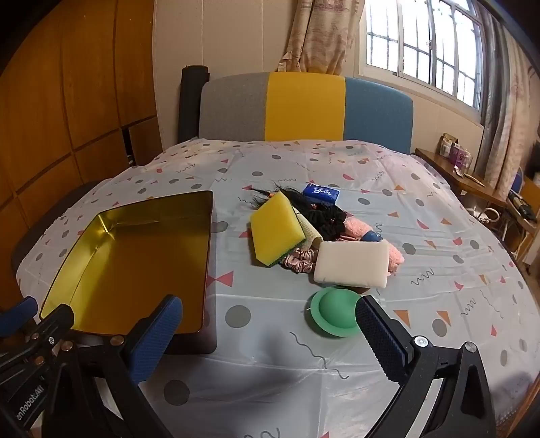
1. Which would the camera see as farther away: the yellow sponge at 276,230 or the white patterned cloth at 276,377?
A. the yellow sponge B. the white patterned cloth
A. the yellow sponge
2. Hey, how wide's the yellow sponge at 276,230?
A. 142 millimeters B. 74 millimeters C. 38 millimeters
B. 74 millimeters
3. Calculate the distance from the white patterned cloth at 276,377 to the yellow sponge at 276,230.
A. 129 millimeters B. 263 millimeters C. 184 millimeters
C. 184 millimeters
